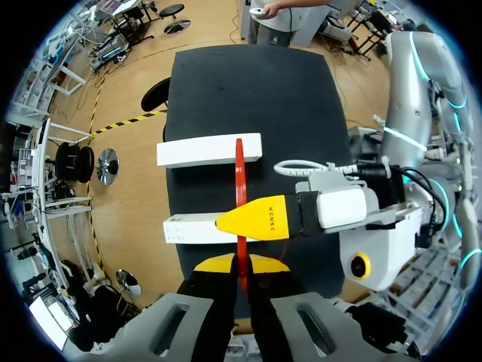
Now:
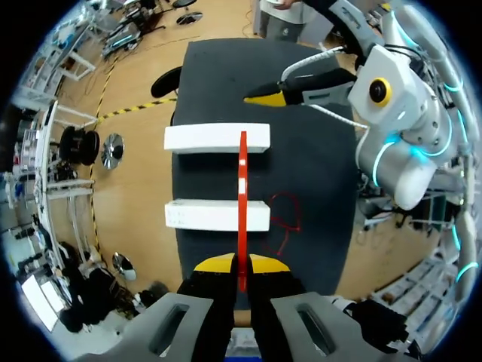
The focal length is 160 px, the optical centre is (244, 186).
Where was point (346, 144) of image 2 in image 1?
[339, 145]
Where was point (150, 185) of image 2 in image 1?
[147, 199]
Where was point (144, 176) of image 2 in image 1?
[141, 190]
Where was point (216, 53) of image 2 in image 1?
[203, 64]
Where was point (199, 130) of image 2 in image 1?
[191, 144]
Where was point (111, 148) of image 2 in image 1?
[106, 164]
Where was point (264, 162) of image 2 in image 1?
[258, 171]
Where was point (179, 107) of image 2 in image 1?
[170, 121]
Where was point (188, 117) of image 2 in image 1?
[179, 131]
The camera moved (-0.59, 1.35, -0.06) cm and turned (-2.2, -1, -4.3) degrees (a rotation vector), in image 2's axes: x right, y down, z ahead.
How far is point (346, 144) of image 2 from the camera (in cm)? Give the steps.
In image 1: (339, 145)
Lens distortion: too large to triangulate
Depth: about 51.2 cm
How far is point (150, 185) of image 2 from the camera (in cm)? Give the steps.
In image 1: (147, 199)
Lens distortion: too large to triangulate
Depth: about 123.9 cm
